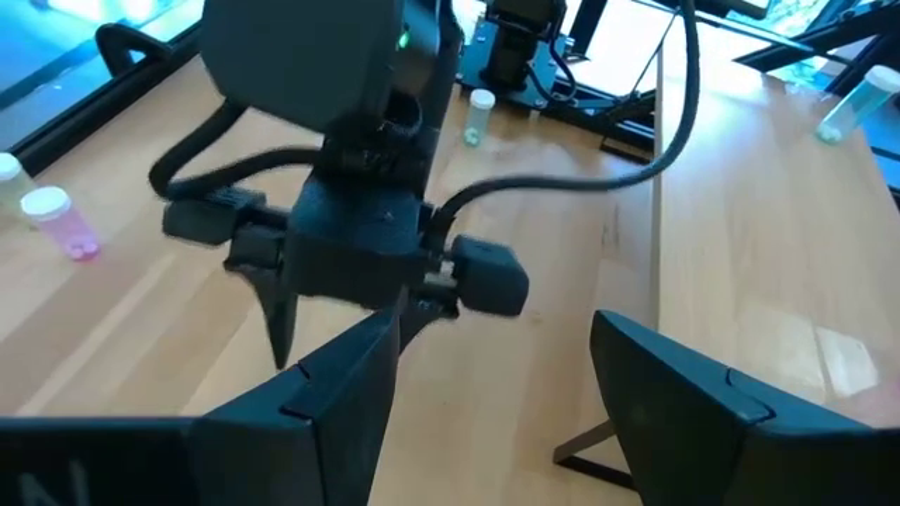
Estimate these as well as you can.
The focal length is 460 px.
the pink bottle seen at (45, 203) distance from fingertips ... 383 mm
